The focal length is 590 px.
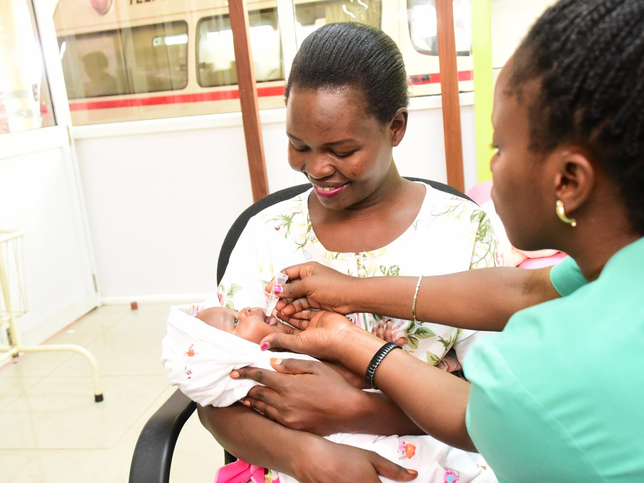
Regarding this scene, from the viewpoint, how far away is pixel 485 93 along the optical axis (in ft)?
11.9

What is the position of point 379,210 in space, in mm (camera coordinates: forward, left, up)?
(1531, -149, 81)

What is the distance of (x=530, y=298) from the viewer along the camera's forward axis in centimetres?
122

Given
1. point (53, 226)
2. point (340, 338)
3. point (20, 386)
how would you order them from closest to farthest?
point (340, 338) → point (20, 386) → point (53, 226)

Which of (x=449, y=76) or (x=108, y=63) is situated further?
(x=108, y=63)

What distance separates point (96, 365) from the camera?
10.3 feet

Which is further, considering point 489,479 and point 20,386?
point 20,386

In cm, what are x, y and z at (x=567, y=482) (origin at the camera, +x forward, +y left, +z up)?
(78, -33, -32)

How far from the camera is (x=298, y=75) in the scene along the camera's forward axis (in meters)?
1.39

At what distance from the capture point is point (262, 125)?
13.5ft

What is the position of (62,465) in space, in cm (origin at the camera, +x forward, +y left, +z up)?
(261, 114, -98)

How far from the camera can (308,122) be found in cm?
134

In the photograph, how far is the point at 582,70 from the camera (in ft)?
2.38

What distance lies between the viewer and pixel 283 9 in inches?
159

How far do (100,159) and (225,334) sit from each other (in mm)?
3509

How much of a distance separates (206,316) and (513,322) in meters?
0.84

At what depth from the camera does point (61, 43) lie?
441 cm

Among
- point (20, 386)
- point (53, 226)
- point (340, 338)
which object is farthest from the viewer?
point (53, 226)

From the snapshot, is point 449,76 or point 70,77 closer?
point 449,76

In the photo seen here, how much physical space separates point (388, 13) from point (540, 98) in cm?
353

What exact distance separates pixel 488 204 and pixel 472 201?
4.10 feet

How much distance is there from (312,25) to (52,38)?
73.9 inches

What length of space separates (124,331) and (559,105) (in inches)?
147
